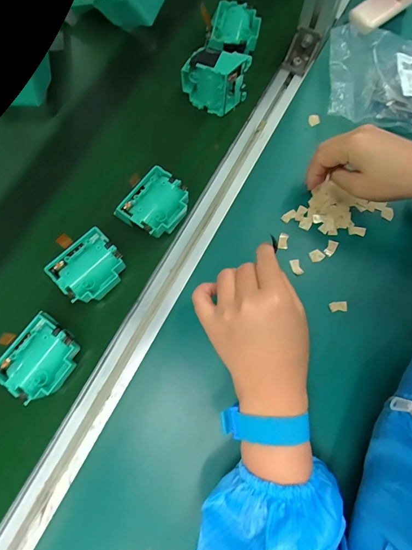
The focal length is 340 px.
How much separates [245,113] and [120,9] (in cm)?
23.7

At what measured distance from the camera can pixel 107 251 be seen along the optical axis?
1.255 feet

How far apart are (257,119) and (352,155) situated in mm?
172

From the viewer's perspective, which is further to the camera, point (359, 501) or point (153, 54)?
point (153, 54)

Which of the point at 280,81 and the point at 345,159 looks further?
the point at 280,81

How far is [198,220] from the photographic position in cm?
42.9

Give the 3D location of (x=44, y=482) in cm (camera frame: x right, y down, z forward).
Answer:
(-16.4, 21.0, 35.5)

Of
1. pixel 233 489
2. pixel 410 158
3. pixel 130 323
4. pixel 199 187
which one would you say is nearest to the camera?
pixel 233 489

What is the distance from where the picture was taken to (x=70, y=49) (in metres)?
0.503

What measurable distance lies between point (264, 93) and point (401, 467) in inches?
17.54

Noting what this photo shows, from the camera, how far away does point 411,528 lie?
231 millimetres

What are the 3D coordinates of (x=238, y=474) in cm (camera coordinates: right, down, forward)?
(2.7, 16.3, 28.9)

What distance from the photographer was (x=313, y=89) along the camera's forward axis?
1.448 feet

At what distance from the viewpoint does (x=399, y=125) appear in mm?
450

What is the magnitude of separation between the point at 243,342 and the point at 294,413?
68mm

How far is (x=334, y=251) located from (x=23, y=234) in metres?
0.404

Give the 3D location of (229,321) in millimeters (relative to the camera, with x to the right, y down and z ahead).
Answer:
(19, 38, 280)

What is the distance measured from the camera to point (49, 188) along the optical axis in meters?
0.471

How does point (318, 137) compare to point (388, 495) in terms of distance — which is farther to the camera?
point (318, 137)

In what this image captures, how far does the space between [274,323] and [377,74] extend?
0.353m

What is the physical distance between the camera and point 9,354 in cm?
36.2

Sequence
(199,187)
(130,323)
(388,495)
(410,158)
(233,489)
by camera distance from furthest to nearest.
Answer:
(199,187)
(130,323)
(410,158)
(233,489)
(388,495)

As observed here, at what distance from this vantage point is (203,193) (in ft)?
1.448
